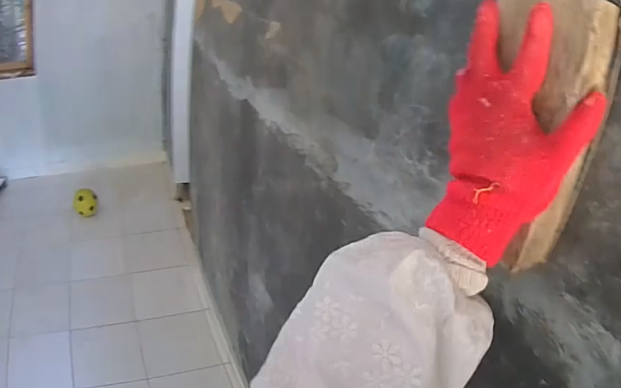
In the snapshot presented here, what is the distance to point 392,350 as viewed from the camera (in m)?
0.27

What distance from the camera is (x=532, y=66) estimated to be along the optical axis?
0.26 meters

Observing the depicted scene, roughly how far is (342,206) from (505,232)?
40.8cm

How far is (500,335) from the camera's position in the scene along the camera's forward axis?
0.40 meters

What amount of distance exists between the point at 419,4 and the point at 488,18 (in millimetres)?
173

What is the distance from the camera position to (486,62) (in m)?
0.28

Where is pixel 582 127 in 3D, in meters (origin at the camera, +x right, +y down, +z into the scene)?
(0.175, -0.042, 0.241)

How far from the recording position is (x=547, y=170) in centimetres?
25.2

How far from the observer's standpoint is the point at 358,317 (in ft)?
0.92

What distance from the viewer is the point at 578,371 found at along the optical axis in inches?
12.22

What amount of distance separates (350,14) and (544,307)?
0.46 metres

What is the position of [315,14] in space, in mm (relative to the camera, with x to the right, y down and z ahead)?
(1, -296, 685)

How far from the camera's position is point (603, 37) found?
225 mm

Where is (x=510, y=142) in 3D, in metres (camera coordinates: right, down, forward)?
(0.130, -0.033, 0.263)

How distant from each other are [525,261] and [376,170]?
287 mm

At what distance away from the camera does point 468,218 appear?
275 millimetres

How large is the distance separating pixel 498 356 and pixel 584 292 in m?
0.14
